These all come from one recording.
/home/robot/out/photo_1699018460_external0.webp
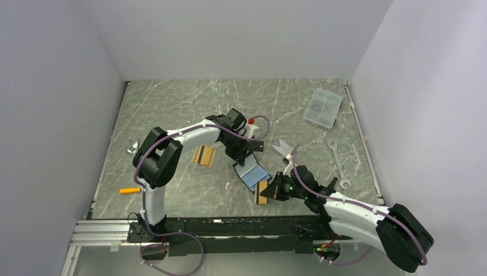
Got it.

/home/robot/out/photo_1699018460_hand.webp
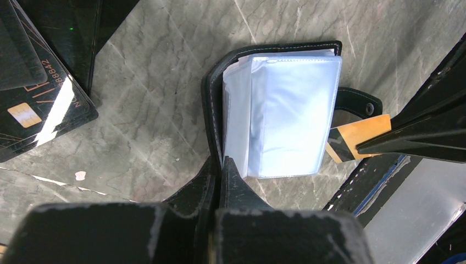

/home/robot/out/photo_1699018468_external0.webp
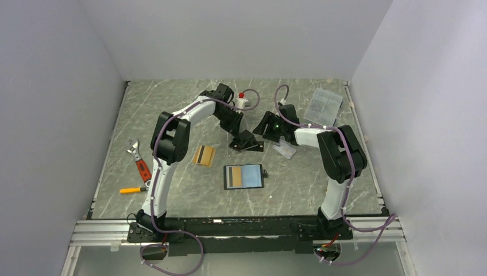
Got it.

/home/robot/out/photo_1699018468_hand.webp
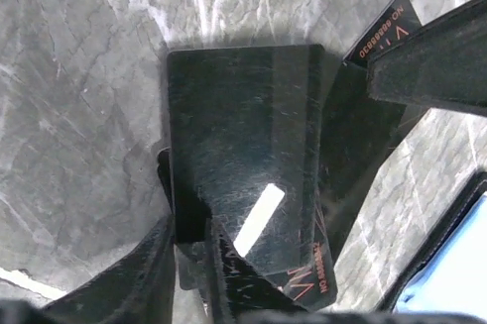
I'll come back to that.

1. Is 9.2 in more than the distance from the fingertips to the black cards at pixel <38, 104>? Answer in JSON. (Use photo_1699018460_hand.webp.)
{"estimate": true}
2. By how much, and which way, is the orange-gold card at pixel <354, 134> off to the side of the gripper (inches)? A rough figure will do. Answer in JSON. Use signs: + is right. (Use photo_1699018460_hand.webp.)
{"right_in": 4}
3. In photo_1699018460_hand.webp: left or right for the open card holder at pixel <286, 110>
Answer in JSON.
{"estimate": "right"}
